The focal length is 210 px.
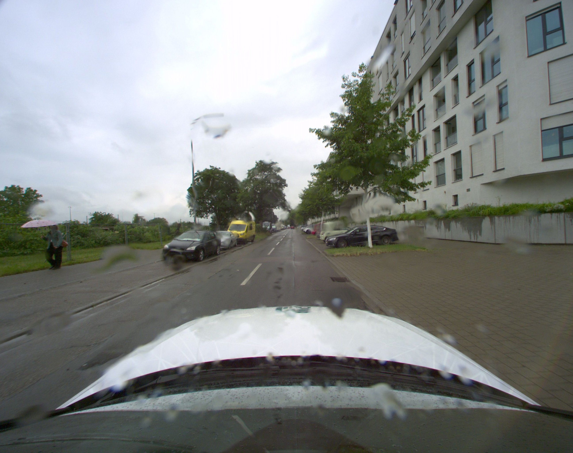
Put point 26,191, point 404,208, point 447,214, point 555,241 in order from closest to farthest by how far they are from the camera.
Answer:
point 555,241, point 447,214, point 404,208, point 26,191

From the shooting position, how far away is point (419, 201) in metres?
22.0

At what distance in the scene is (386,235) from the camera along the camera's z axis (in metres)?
14.1

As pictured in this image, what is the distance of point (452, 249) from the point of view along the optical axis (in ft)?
33.6

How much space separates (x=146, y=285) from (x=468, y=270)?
950 cm

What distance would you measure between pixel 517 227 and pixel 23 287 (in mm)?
18949

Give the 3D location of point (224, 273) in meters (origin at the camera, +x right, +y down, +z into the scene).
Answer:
(-2.35, 1.69, 7.65)

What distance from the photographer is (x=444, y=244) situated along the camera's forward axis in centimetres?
1195

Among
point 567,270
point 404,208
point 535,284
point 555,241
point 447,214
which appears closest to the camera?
point 535,284

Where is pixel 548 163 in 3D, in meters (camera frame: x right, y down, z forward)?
(13.92, -3.30, 11.56)

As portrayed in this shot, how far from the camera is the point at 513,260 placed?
6945 mm

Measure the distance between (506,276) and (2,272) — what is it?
52.4 feet

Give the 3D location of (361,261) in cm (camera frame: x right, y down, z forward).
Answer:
(296, 146, 889)

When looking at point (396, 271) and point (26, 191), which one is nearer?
point (396, 271)

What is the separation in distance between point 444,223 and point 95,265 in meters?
19.6

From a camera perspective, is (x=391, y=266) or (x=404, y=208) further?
(x=404, y=208)

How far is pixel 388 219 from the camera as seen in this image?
73.4ft

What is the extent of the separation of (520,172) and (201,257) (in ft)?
60.1

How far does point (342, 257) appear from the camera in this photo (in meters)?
10.3

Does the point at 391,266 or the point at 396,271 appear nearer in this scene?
the point at 396,271

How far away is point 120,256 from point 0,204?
6527 centimetres

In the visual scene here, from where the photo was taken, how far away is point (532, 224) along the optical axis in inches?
388

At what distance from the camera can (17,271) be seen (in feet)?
25.8
